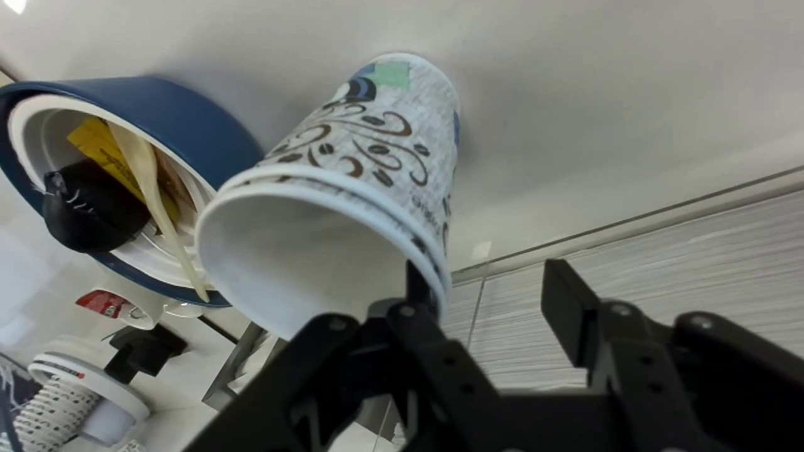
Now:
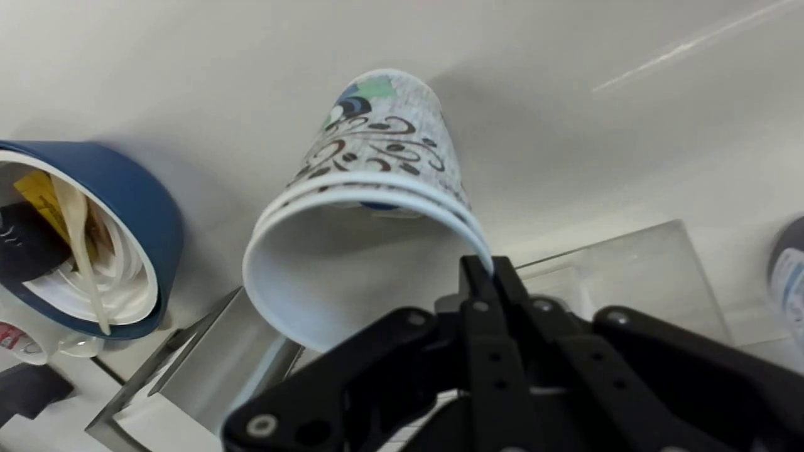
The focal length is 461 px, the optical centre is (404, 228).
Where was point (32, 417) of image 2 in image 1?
[154, 374]
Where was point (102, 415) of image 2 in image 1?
[217, 382]
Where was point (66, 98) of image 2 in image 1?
[106, 22]
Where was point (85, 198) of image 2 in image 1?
[150, 146]
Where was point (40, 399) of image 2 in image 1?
[158, 357]
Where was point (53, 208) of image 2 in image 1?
[118, 163]
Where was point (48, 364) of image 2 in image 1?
[158, 324]
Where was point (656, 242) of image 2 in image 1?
out of view
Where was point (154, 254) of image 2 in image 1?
hidden
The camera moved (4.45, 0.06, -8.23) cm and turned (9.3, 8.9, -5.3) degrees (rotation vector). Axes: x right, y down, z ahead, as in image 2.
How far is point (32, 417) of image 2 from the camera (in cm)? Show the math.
Same point in image 1: (154, 374)
Lens distortion: small
Without the rotation = (154, 374) rotated by (-9.3, -8.9, 5.3) degrees = (10, 451)
Disparity in y = 451 - 417 = 34 px
Pixels from centre = 451 - 228 = 223 px
Depth = (focal length · move down - pixels from centre · move ahead) / disparity = (461 · 0.06 - 223 · (-8.23)) / 34 = (27.66 - (-1835.29)) / 34 = 1862.95 / 34 = 54.8 cm
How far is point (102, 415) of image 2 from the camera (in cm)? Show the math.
Same point in image 1: (217, 382)
Lens distortion: small
Without the rotation = (217, 382) rotated by (-9.3, -8.9, 5.3) degrees = (89, 464)
Disparity in y = 464 - 415 = 49 px
Pixels from centre = 464 - 228 = 236 px
Depth = (focal length · move down - pixels from centre · move ahead) / disparity = (461 · 0.06 - 236 · (-8.23)) / 49 = (27.66 - (-1942.28)) / 49 = 1969.94 / 49 = 40.2 cm
